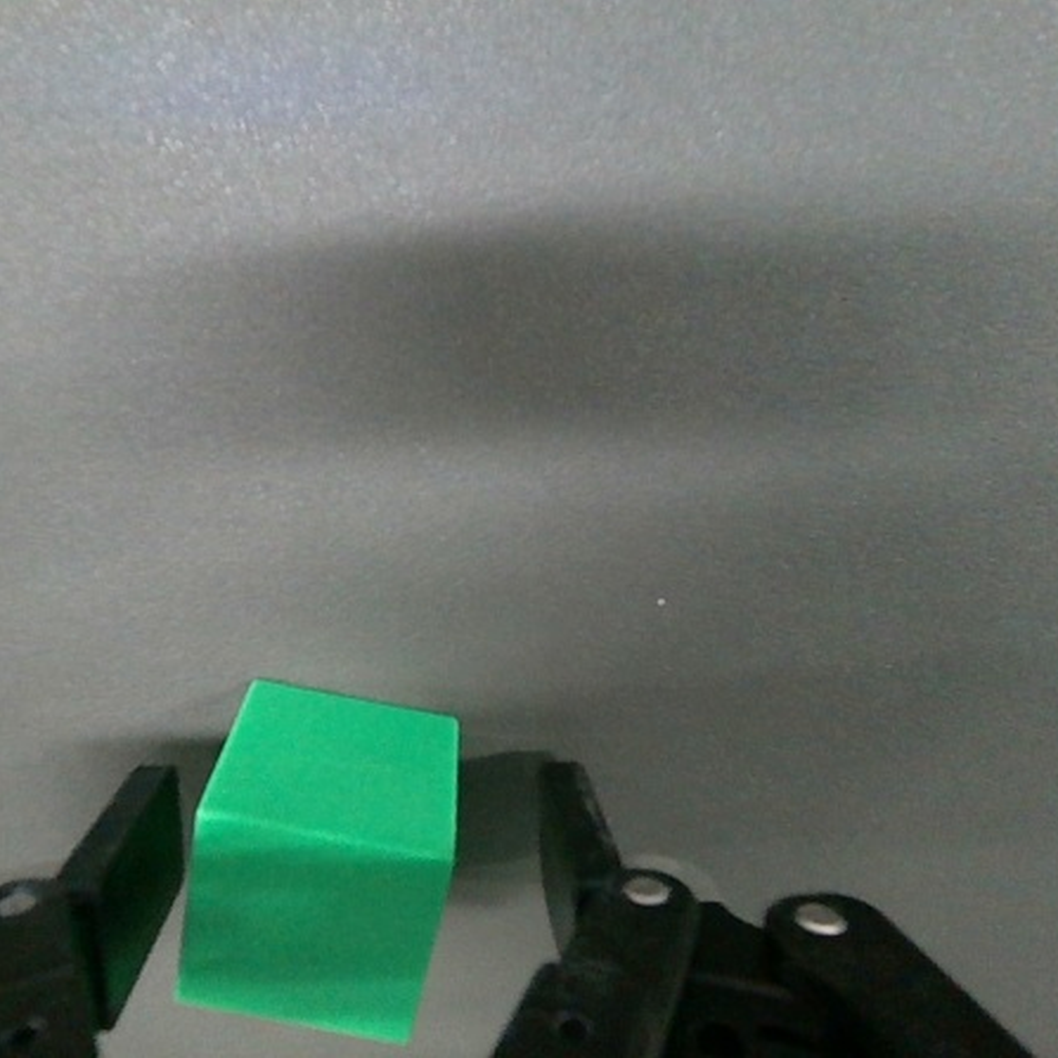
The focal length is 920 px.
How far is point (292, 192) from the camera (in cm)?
12.4
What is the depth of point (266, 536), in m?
0.140
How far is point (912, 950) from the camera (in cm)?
9.9
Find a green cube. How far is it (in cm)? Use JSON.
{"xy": [320, 891], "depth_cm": 12.0}
